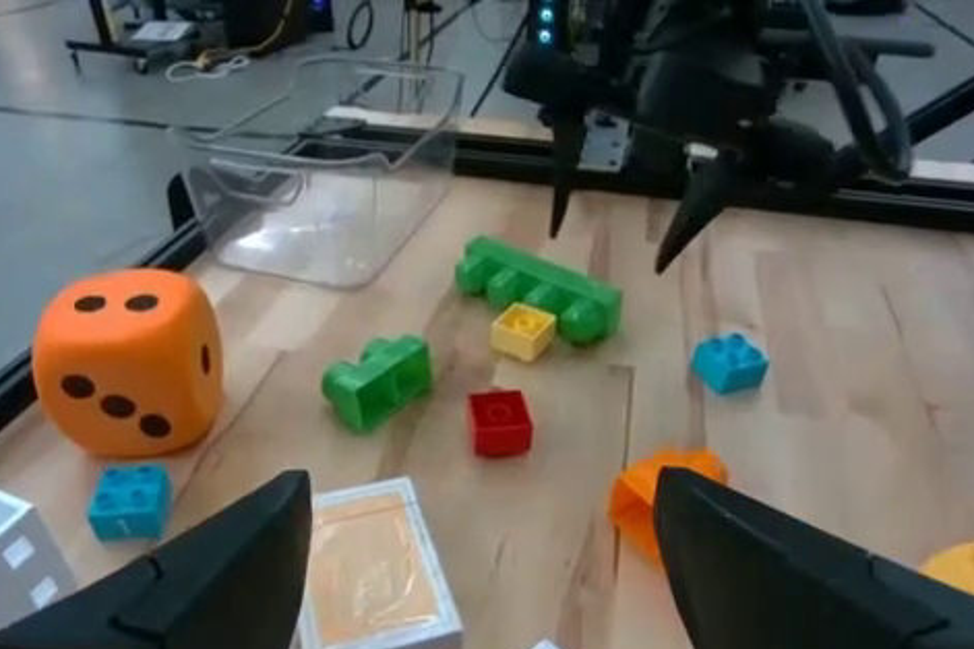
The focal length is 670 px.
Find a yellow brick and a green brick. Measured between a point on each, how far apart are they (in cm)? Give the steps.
Yellow brick: pixel (526, 323), depth ~ 44.3 cm
Green brick: pixel (501, 271), depth ~ 48.8 cm
Offset across the image ~ 4.3 cm
Depth offset = 48.8 - 44.3 = 4.5 cm
Distance = sqrt(offset across the image**2 + depth offset**2) = sqrt(4.3**2 + 4.5**2) = 6.2 cm
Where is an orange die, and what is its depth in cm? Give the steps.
Location: (125, 350)
Edges: (34, 363), (222, 363)
Size in the image = 222 - 34 = 188 px
True size ~ 9.7 cm
Depth = focal length * true size / size in the image = 670 * 9.7 / 188 = 34.6 cm
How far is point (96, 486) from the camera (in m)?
0.334
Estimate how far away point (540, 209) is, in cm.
62.4
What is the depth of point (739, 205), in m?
0.621
